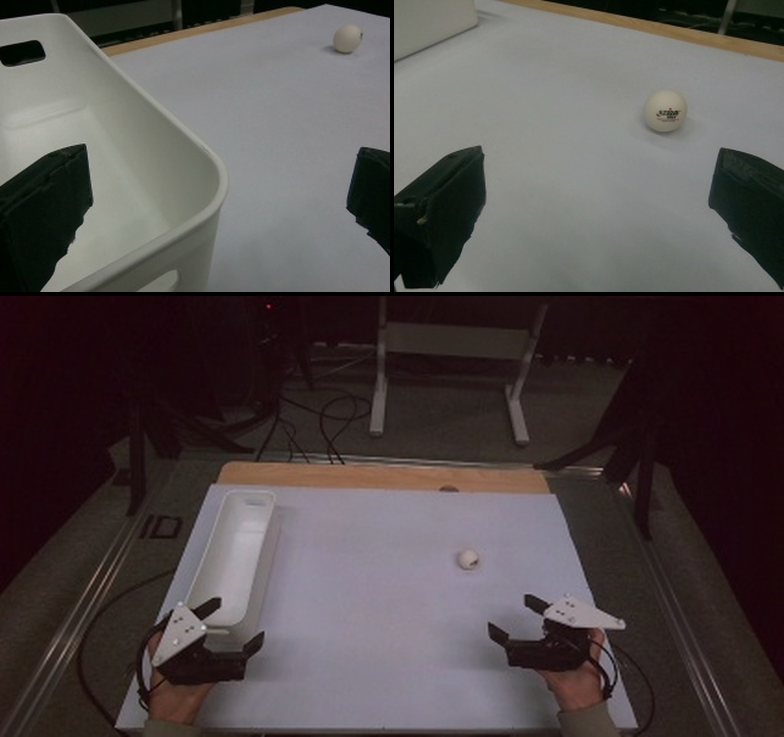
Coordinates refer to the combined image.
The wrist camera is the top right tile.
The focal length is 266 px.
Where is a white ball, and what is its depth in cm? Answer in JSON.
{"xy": [665, 110], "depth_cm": 23.7}
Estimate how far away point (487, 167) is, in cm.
24.5
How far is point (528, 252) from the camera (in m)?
0.188
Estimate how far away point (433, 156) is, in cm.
25.9
